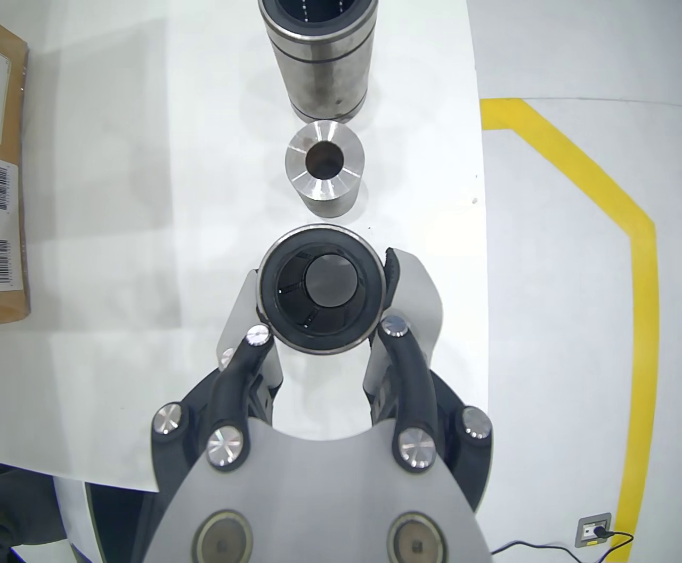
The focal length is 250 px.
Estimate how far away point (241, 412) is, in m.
0.07
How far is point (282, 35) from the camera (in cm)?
10.0
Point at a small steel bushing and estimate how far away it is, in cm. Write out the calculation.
Pixel: (325, 165)
Edges: (285, 159), (361, 176)
Apparent span = √((361 - 285)² + (176 - 159)²) = 78 px
True span ≈ 3.7 cm
Depth = focal length · true span / apparent span = 250 · 3.7 / 78 = 11.9 cm
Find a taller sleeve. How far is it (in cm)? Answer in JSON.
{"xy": [318, 70], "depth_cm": 11.5}
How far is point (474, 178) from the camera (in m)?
0.16
